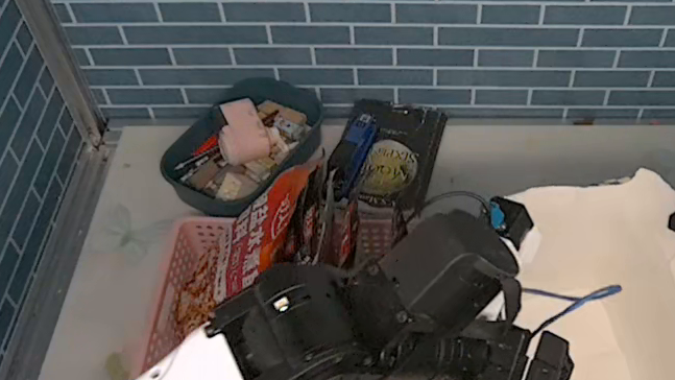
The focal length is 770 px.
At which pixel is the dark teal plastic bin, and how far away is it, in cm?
(202, 166), 114.3 cm
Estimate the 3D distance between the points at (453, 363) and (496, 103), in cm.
78.2
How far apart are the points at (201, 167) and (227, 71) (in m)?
0.171
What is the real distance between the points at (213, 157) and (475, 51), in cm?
42.6
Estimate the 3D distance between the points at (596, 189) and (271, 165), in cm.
55.3
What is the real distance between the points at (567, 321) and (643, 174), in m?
0.218
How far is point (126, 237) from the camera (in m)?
1.095
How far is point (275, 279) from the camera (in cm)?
43.9
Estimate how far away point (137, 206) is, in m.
1.136
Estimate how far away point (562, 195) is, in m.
0.766
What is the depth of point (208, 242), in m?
1.030
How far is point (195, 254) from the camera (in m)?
1.042
